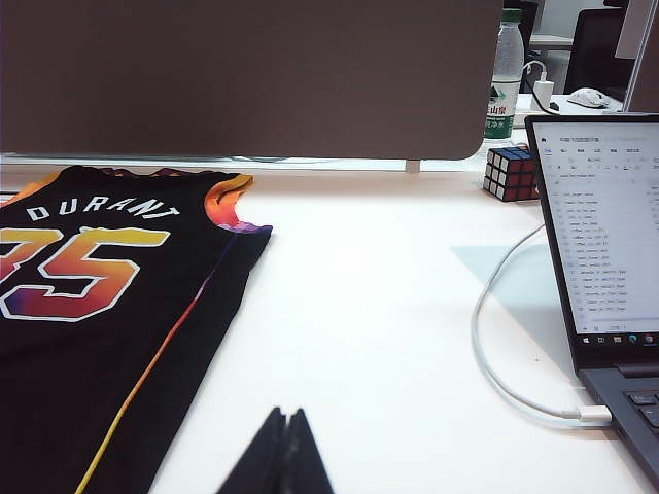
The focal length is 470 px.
The camera's distance to the spot at pixel (499,281) comes out to eighteen inches.
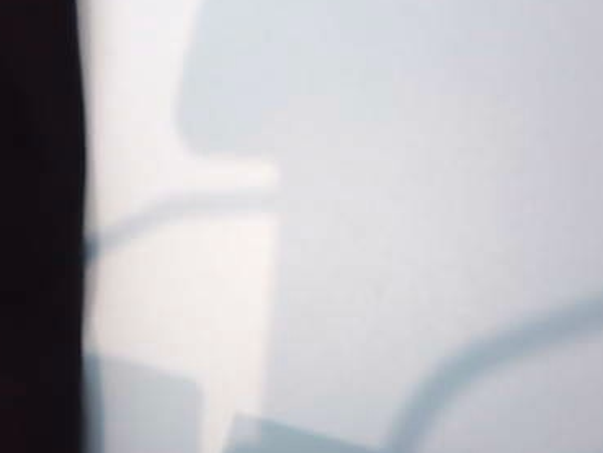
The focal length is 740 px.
The camera's distance to the spot at pixel (375,74) comes out to four inches.
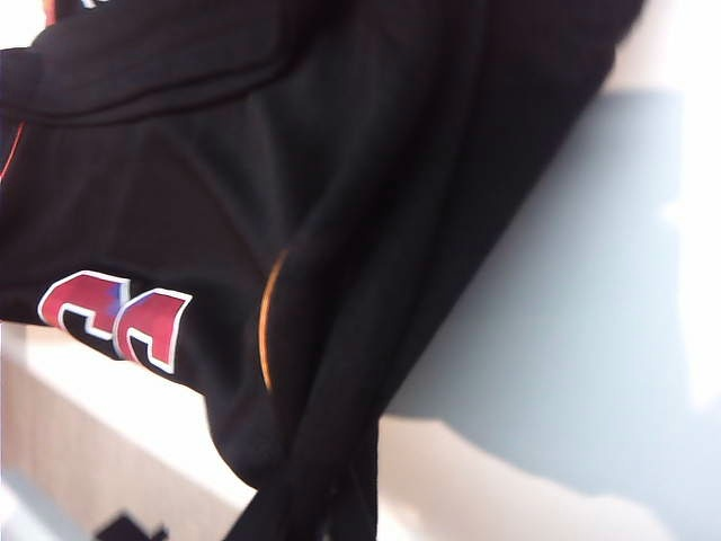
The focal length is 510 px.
The camera's distance to the spot at pixel (2,85) comes out to thirteen inches.
